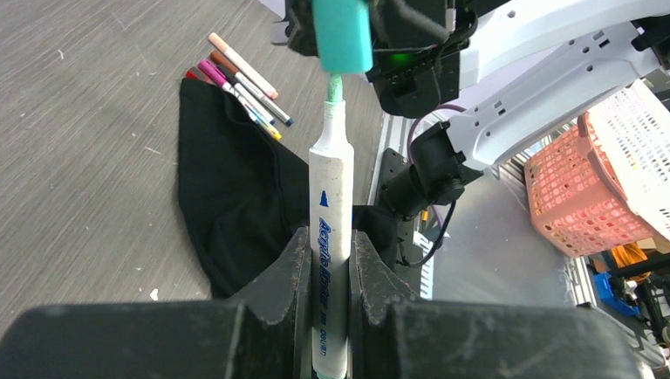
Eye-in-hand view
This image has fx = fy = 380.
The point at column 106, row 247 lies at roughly 32.3 centimeters from the camera.
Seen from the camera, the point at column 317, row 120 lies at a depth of 57.2 centimeters.
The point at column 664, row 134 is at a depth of 61.9 centimeters.
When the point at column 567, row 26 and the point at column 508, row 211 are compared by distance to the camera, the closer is the point at column 567, row 26.
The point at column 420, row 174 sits 48.5 centimeters from the camera.
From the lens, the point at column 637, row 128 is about 67.6 centimeters away.
